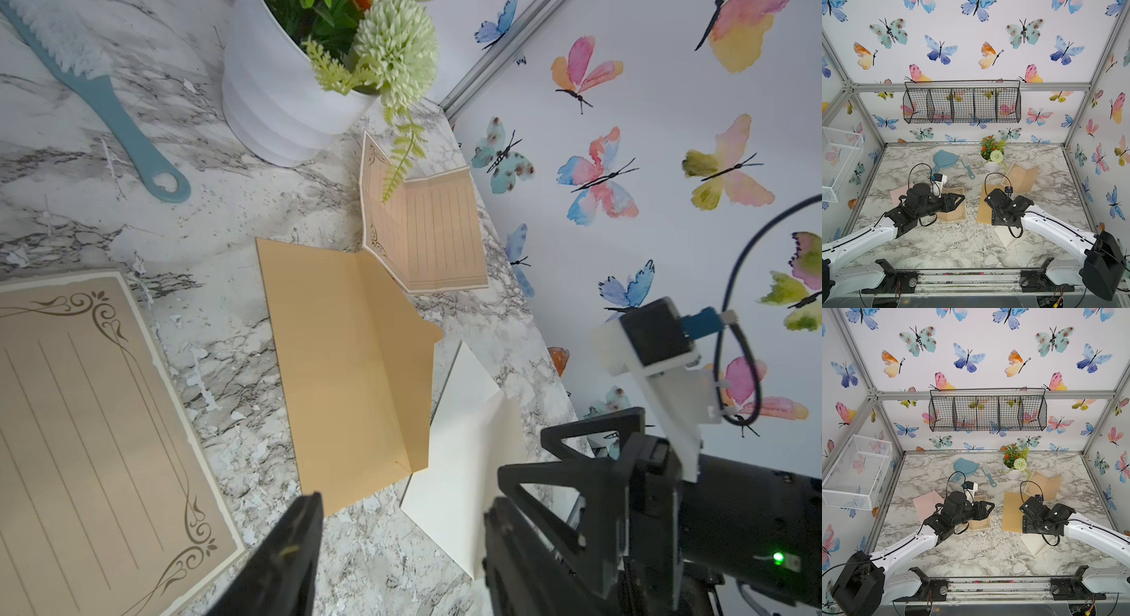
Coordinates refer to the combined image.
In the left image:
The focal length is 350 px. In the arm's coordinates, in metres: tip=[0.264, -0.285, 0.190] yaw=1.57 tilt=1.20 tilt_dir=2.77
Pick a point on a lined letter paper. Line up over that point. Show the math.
Lined letter paper: at (35, 427)
Going straight down, the gripper lands at: (198, 535)
Error right in the image ~ -0.091 m
Error up in the image ~ 0.042 m
Image right, in the arm's axes = (cos(yaw), sin(yaw)) = (cos(1.57), sin(1.57)) = (0.001, 1.000)
Image up, in the arm's axes = (-sin(yaw), cos(yaw)) = (-1.000, 0.001)
Move = error right * image right + error up * image up = -0.091 * (0.001, 1.000) + 0.042 * (-1.000, 0.001) = (-0.042, -0.091) m
Goal = tip + move = (0.264, -0.285) + (-0.042, -0.091) = (0.222, -0.376) m
Distance to move = sqrt((-0.042)**2 + (-0.091)**2) = 0.100 m
Lined up to begin with (within 0.02 m)? 0.100 >= 0.02, so no
